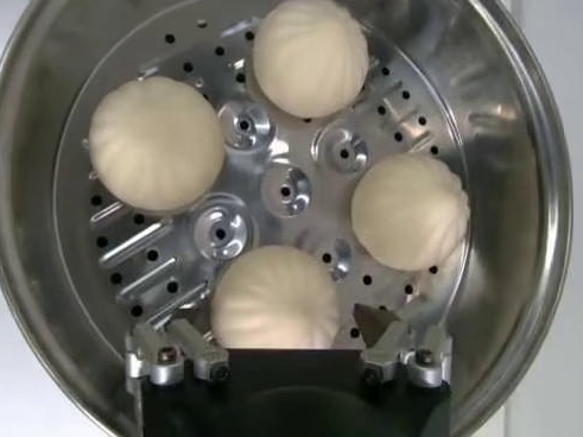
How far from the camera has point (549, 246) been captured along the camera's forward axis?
0.215 m

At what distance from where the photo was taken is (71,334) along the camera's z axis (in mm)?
173

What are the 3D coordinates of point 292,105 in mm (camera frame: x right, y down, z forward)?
(0, -71, 244)

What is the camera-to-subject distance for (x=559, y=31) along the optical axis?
18.04 inches

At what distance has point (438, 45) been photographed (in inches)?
10.17

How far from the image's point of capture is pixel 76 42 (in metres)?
0.198

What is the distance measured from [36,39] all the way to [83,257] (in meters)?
0.113

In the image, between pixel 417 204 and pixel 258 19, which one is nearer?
pixel 417 204

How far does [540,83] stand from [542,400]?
340 millimetres

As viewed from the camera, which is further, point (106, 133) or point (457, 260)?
point (457, 260)

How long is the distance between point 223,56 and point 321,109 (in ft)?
0.247

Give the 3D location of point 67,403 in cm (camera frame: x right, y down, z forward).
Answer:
(-20.3, 16.6, 33.3)

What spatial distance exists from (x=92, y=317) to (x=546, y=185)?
0.260 m

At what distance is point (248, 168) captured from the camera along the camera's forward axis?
25.0 centimetres

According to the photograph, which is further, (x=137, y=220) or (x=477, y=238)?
(x=477, y=238)

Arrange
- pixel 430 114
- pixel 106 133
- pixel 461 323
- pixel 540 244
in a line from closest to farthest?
pixel 106 133 < pixel 540 244 < pixel 461 323 < pixel 430 114

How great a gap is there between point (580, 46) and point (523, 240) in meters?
0.335

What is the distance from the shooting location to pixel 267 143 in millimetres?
254

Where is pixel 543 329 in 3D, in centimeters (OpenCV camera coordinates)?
(12.9, 5.7, 20.8)

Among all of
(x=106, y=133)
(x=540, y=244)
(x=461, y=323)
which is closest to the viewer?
(x=106, y=133)

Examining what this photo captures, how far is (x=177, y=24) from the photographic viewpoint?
248mm

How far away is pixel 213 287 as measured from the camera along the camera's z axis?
235 millimetres

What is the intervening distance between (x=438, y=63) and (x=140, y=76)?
195 mm
